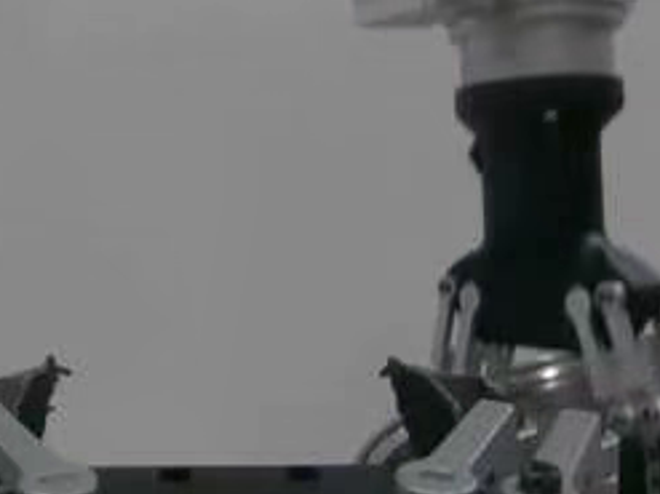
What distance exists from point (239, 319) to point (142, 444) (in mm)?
116

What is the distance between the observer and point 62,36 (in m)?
0.61

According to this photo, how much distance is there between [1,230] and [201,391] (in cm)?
18.8

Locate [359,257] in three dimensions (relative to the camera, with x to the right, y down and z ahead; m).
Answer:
(0.019, 0.007, 0.694)

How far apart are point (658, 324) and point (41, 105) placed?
42.5 cm

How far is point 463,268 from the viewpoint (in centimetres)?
42.1

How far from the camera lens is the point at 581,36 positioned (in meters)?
0.37

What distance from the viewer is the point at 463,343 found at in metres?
0.42

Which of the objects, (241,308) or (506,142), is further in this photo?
(241,308)

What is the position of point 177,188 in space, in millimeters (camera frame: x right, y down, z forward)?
(-114, -43, 643)

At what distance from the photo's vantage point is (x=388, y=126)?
70.0 centimetres

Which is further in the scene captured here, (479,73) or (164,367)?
(164,367)

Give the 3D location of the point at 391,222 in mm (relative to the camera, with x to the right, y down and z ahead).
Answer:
(44, -20, 703)

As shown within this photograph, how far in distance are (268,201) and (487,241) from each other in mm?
285

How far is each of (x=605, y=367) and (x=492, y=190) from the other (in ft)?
0.28

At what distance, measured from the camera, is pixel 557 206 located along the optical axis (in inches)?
15.27

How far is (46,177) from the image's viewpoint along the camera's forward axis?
60.9 centimetres

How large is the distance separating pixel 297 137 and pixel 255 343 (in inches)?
6.23

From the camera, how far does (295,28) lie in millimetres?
666

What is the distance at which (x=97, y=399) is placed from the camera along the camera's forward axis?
24.80 inches

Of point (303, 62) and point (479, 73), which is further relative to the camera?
point (303, 62)
